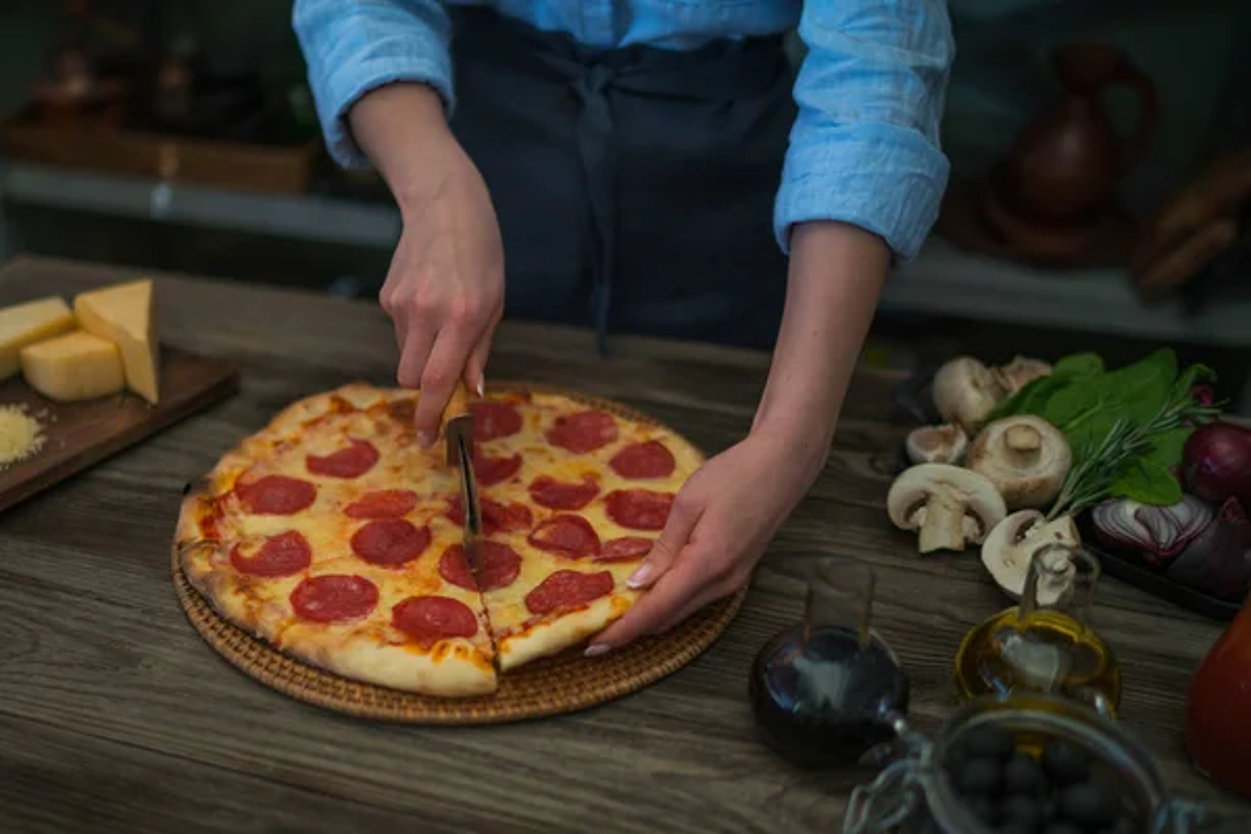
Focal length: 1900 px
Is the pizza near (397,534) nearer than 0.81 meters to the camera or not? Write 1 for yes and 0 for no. 0
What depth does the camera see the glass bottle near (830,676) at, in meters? 1.013 meters
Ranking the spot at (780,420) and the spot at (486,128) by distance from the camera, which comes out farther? the spot at (486,128)
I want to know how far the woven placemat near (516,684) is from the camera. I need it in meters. 1.081 meters
